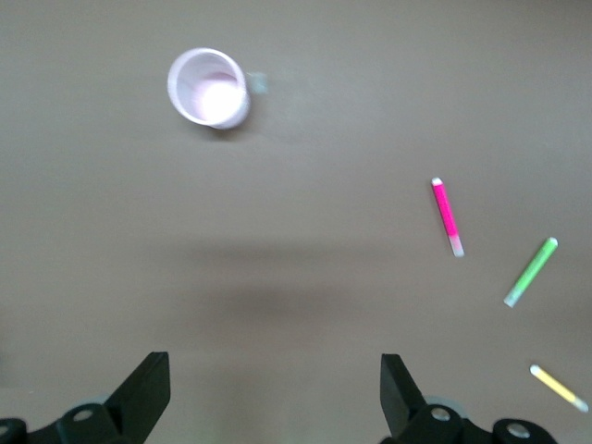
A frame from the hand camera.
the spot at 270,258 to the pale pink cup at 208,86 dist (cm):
27.7
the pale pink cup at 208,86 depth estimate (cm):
52.7
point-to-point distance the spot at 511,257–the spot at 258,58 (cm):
51.2
